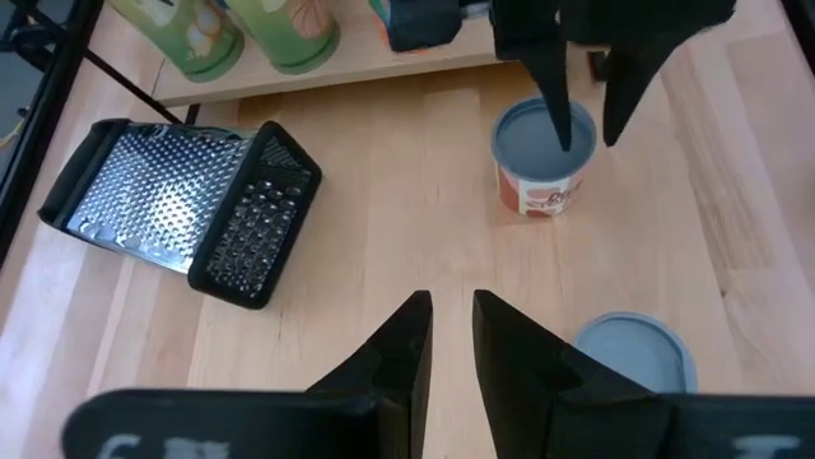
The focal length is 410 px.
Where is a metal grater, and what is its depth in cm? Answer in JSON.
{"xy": [148, 204], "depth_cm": 30.4}
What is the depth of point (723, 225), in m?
0.270
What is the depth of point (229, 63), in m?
0.362
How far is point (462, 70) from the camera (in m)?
0.365
